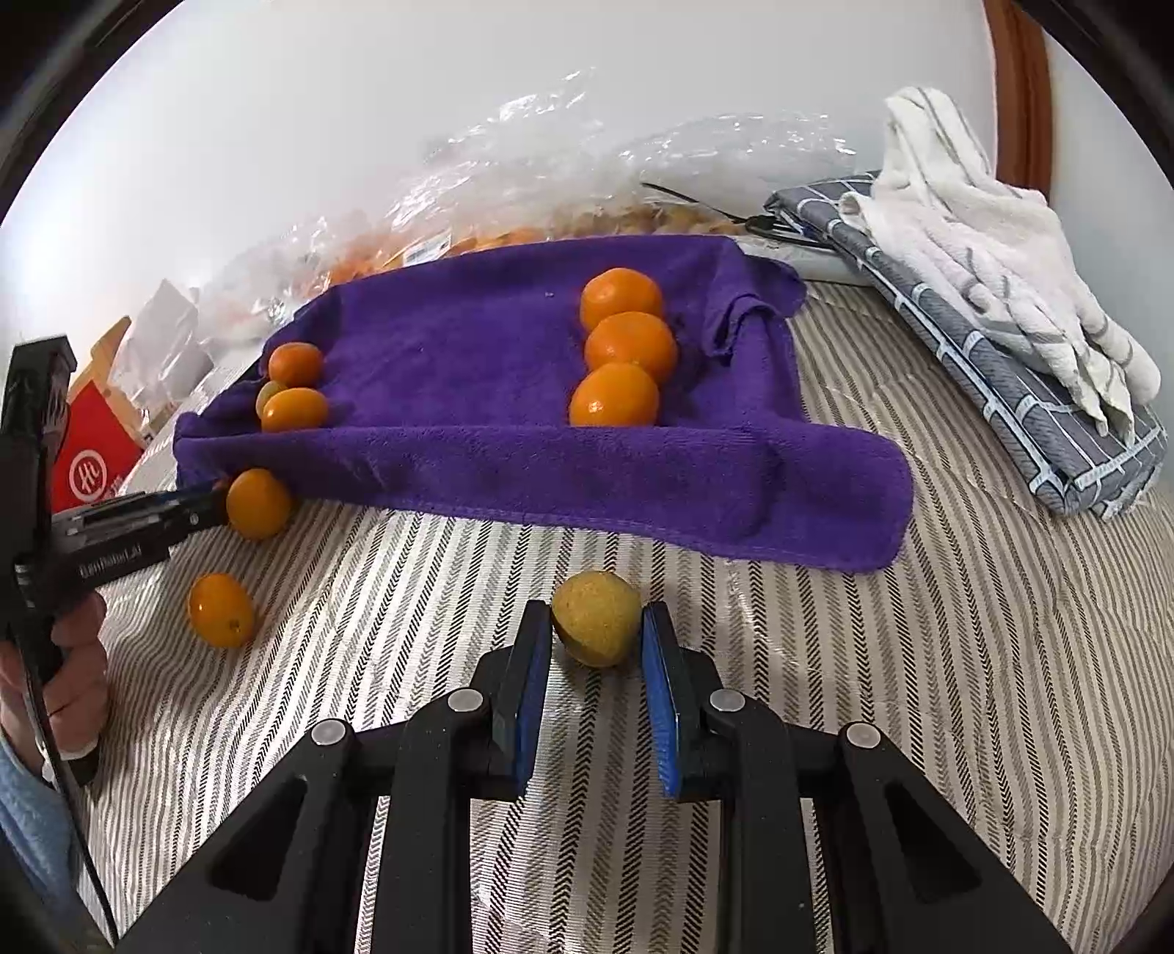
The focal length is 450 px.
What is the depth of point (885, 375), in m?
0.20
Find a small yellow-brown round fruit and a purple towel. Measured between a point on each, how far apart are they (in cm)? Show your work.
Small yellow-brown round fruit: pixel (596, 607), depth: about 11.1 cm
Purple towel: pixel (454, 362), depth: about 24.1 cm
Gap across the image: about 13.3 cm
Depth gap = 24.1 - 11.1 = 13.0 cm
Distance = sqrt(gap across the image^2 + depth gap^2) = sqrt(13.3^2 + 13.0^2) = 18.6 cm
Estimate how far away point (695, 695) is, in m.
0.08
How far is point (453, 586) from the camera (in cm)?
14.9
